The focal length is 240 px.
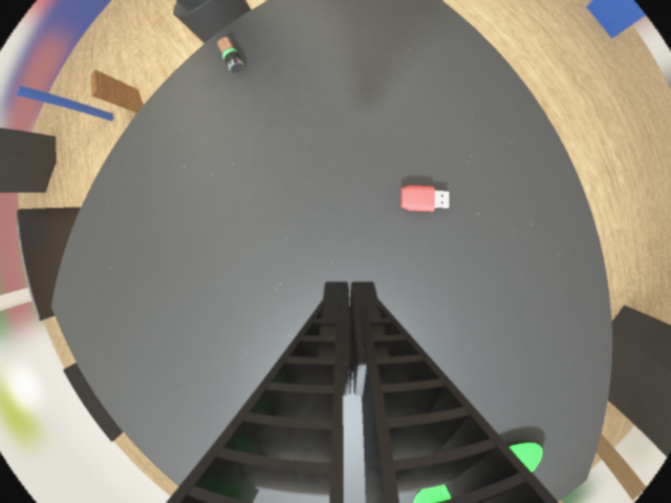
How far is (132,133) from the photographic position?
19.6cm

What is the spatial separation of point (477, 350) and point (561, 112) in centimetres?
139.8

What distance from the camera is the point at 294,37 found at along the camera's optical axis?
0.538 ft

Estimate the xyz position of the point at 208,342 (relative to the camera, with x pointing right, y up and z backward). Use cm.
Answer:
(-12.9, -9.2, -21.1)

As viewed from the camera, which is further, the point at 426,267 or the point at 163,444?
the point at 163,444

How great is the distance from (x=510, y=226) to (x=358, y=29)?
22.2cm

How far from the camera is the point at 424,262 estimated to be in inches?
6.99

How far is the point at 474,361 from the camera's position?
0.597ft

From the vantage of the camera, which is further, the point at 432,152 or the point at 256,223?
the point at 256,223

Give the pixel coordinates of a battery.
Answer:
(230, 56)

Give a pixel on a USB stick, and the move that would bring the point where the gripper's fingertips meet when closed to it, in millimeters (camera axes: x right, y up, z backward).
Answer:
[423,198], offset (58, 54, -78)

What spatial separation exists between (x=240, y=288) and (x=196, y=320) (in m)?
0.07

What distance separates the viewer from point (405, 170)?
0.17 m

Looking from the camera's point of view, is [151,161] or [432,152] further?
[151,161]

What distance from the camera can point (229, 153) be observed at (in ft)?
0.61

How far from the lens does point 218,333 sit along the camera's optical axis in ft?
0.68

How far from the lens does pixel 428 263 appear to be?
17.7 centimetres

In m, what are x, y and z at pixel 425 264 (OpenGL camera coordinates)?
(0.069, -0.010, -0.178)

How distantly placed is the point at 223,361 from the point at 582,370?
434 mm
